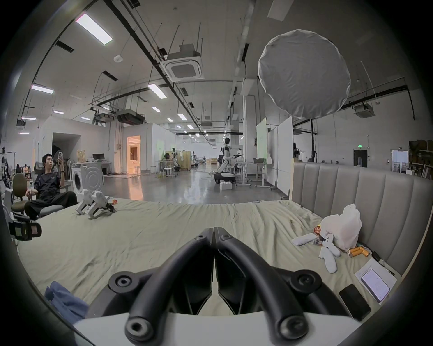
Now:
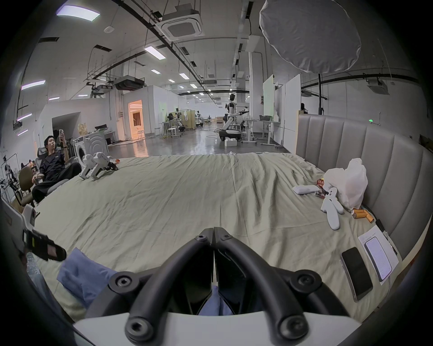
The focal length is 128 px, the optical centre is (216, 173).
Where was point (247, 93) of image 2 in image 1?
[240, 135]
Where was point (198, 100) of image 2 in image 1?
[194, 141]
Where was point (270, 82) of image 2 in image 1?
[263, 125]
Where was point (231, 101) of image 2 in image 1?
[226, 144]
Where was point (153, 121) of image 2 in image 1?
[149, 158]
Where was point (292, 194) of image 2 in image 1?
[291, 246]
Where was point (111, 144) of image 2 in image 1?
[106, 175]
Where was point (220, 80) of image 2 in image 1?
[216, 122]
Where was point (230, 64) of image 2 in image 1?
[225, 106]
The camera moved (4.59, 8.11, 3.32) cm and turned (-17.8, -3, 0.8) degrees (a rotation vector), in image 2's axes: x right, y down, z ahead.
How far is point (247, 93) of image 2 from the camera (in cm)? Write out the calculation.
In image 1: (240, 135)
Lens distortion: too large to triangulate
Depth by eye ≈ 593.9 cm
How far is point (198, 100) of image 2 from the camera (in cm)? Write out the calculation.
In image 1: (194, 141)
Lens distortion: too large to triangulate
Depth by eye ≈ 624.1 cm
